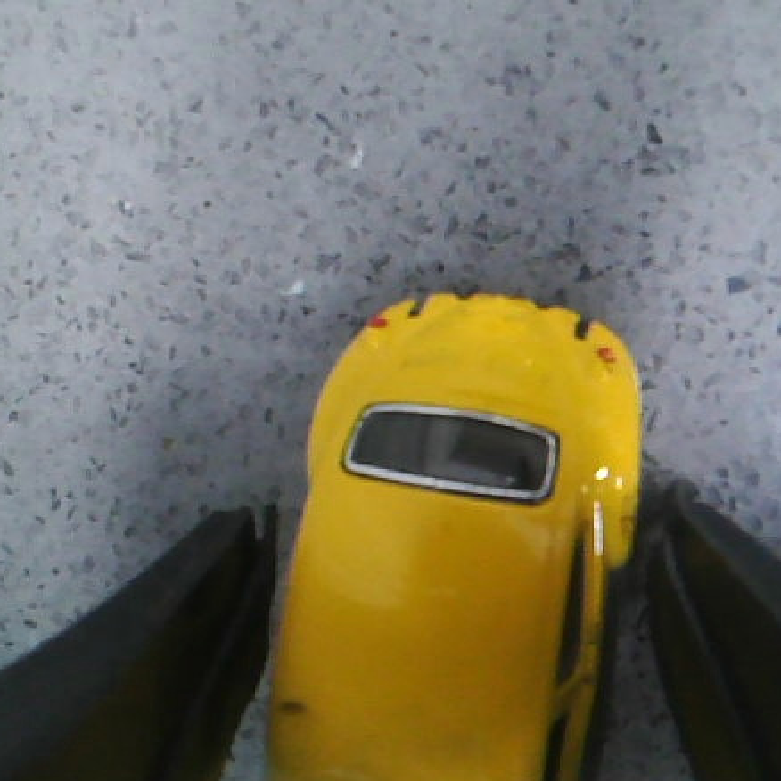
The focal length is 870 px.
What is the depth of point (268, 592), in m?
0.113
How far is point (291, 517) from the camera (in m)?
0.148
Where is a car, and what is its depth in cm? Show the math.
Position in the image: (439, 680)
Opposite edges: (295, 546), (608, 594)
Apparent size = sqrt((608 - 295)^2 + (594 - 546)^2) = 317 px
True size ≈ 3.9 cm
Distance = focal length * true size / apparent size = 870 * 3.9 / 317 = 10.7 cm
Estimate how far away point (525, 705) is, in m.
0.101
